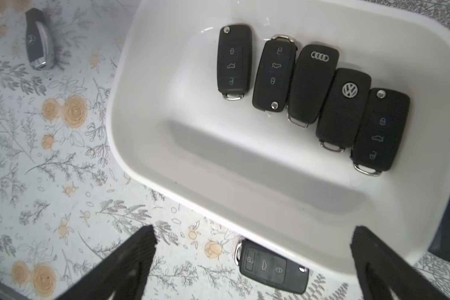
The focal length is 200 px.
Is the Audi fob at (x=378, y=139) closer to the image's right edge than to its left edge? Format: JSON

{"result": "yes"}

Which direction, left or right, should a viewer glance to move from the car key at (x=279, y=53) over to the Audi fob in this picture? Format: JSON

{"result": "right"}

